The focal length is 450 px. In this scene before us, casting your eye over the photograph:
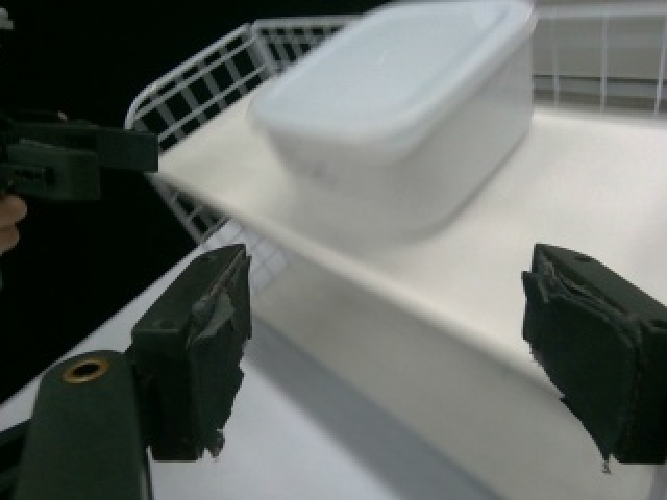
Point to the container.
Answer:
[399,94]

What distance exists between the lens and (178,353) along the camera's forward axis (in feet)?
0.226

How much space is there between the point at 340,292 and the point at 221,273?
1.256 feet

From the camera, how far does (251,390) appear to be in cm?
43.6

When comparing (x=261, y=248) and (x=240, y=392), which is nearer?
(x=240, y=392)

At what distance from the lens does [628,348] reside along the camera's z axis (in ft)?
0.222

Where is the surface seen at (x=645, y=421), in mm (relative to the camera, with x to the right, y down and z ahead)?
(49, 27, 69)

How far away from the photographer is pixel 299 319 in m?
0.460

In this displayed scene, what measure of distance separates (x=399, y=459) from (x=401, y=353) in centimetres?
8.6

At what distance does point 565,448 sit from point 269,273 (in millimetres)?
341

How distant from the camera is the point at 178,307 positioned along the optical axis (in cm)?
7.6

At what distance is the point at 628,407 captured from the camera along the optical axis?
0.069 metres

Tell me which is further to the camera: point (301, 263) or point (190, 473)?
point (301, 263)

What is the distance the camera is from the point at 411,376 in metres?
0.371

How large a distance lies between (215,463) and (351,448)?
4.88 inches

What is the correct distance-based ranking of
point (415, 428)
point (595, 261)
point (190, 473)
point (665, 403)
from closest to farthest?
1. point (665, 403)
2. point (595, 261)
3. point (415, 428)
4. point (190, 473)

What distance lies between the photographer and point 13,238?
0.929 feet

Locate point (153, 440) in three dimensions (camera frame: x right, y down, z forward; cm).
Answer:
(-2.9, 3.0, 7.3)
